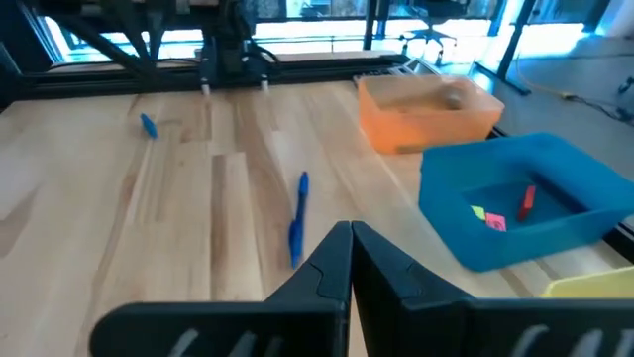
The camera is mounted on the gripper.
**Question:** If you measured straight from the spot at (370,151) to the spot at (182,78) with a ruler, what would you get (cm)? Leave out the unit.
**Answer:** 37.0

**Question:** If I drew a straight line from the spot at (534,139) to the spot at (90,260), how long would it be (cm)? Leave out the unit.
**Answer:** 49.7

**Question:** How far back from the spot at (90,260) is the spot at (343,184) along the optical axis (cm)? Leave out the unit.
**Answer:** 10.2

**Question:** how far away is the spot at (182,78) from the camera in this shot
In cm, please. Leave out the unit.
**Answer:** 57.6

